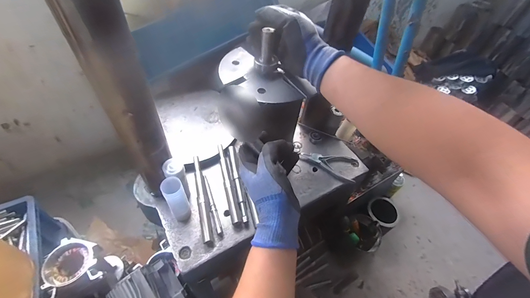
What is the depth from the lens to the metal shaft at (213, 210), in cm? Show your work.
Opposite edges: (205, 175), (221, 238)
True size across the line of sight: about 12.9 cm
Apparent size = sqrt((221 - 205)^2 + (238 - 175)^2) = 65 px
Focal length: about 250 px
Distance from the camera = focal length * true size / apparent size = 250 * 12.9 / 65 = 49.6 cm
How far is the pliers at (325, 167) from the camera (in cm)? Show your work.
Opposite edges: (298, 154), (358, 165)
True size across the line of sight: about 14.4 cm
Apparent size = sqrt((358 - 298)^2 + (165 - 154)^2) = 61 px
Distance from the camera = focal length * true size / apparent size = 250 * 14.4 / 61 = 59.0 cm
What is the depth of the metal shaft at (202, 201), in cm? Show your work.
Opposite edges: (197, 156), (208, 245)
True size across the line of sight: about 17.8 cm
Apparent size = sqrt((208 - 197)^2 + (245 - 156)^2) = 90 px
Distance from the camera = focal length * true size / apparent size = 250 * 17.8 / 90 = 49.4 cm
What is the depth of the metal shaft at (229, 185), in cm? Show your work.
Opposite edges: (219, 144), (238, 225)
True size across the line of sight: about 17.4 cm
Apparent size = sqrt((238 - 219)^2 + (225 - 144)^2) = 83 px
Distance from the camera = focal length * true size / apparent size = 250 * 17.4 / 83 = 52.4 cm
